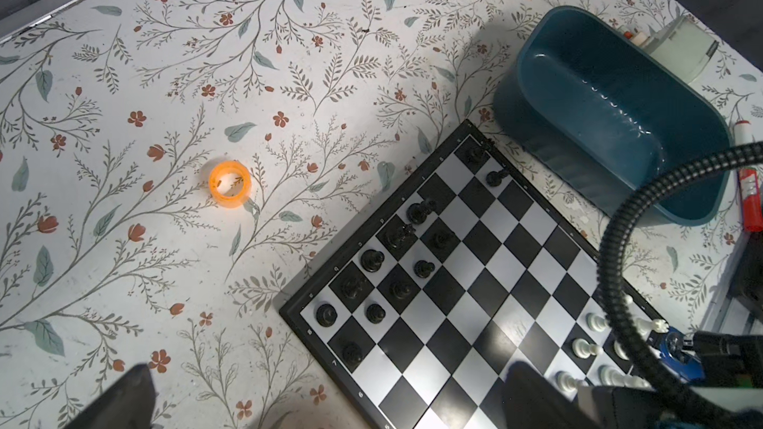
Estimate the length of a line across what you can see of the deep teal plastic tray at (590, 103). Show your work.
Physical size ~ 17.0 cm
Opposite edges: (561, 176), (653, 60)
Size in the image = sqrt((653 - 561)**2 + (176 - 60)**2) = 148 px
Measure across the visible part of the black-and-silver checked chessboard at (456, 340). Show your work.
Physical size ~ 27.8 cm
Opposite edges: (371, 424), (573, 228)
Size in the image = sqrt((573 - 371)**2 + (424 - 228)**2) = 281 px
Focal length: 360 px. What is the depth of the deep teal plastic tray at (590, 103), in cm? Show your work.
Depth = focal length * physical size / size in the image = 360 * 17.0 / 148 = 41.4 cm
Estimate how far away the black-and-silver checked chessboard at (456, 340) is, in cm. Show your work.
Depth = focal length * physical size / size in the image = 360 * 27.8 / 281 = 35.6 cm
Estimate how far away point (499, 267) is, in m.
0.353
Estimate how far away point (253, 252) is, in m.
0.335
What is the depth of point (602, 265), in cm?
17.5
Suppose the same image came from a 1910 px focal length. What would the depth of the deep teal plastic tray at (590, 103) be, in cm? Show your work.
Depth = focal length * physical size / size in the image = 1910 * 17.0 / 148 = 219.4 cm
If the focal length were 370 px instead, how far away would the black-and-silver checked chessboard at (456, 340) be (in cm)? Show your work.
Depth = focal length * physical size / size in the image = 370 * 27.8 / 281 = 36.6 cm
